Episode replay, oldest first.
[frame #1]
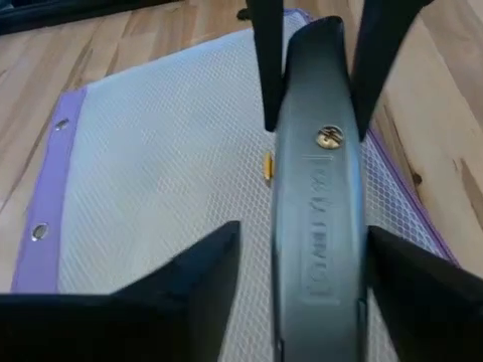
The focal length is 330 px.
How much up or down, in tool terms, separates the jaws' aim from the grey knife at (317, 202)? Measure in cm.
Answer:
Up: 1.8 cm.
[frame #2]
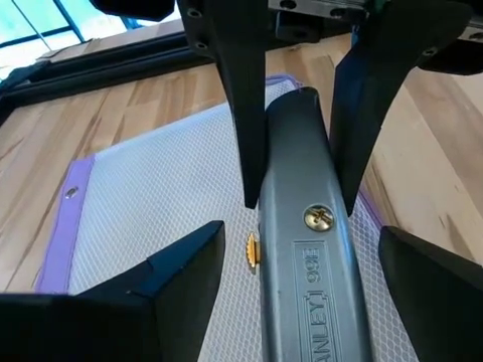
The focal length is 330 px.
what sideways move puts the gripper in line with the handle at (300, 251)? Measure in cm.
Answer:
Left: 0.1 cm.
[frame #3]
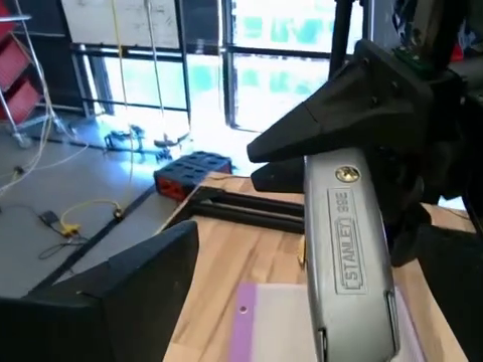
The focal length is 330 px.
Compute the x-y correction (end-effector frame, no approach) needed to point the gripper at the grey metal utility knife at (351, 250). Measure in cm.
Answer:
Right: 1.5 cm / down: 0.0 cm.
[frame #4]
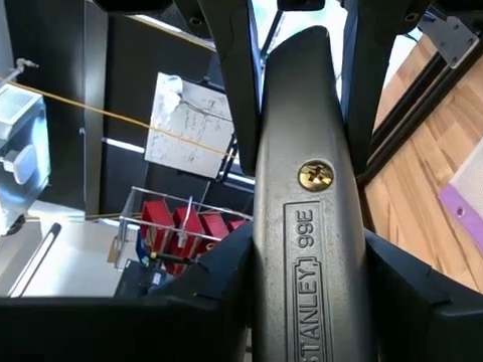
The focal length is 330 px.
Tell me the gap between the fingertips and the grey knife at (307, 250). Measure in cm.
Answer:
About 3.0 cm.
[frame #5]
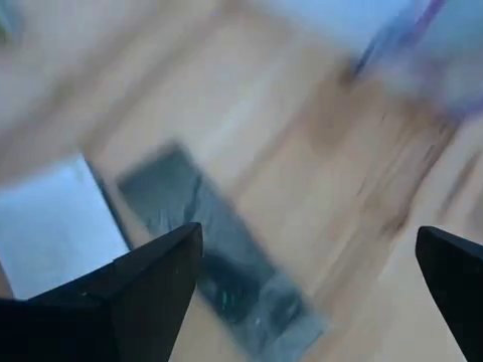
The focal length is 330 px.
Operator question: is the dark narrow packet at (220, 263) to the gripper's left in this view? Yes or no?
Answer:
Yes.
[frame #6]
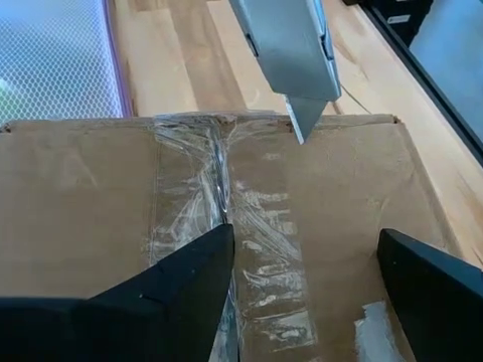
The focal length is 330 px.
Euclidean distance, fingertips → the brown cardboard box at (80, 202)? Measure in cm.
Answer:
About 7.9 cm.
